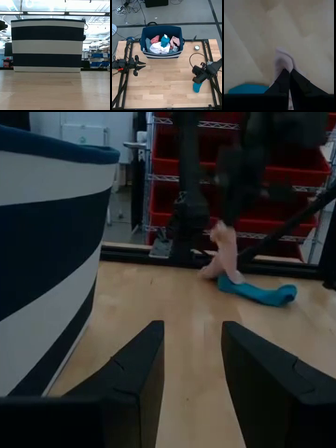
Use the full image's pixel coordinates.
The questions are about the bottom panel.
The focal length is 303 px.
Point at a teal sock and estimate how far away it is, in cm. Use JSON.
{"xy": [259, 290], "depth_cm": 60.7}
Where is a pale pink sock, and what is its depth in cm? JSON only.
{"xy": [223, 257], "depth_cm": 60.1}
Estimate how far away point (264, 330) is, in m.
0.497
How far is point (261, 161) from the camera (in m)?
0.483
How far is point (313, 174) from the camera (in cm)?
208.5
